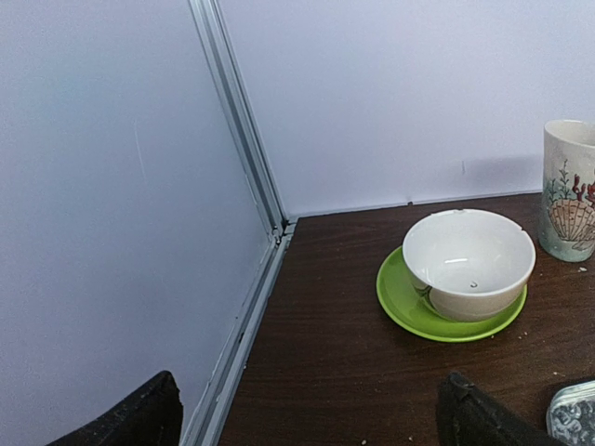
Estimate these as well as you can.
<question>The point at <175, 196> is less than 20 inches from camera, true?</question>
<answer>Yes</answer>
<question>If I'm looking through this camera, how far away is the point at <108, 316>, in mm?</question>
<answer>Somewhere near 197 millimetres.</answer>
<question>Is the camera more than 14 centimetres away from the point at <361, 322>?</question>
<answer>Yes</answer>
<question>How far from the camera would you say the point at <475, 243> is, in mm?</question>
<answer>The camera is 279 millimetres from the point at <475, 243>.</answer>
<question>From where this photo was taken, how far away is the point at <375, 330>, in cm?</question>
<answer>Its depth is about 27.8 centimetres.</answer>
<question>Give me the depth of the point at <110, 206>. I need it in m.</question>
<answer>It's 0.214 metres away.</answer>
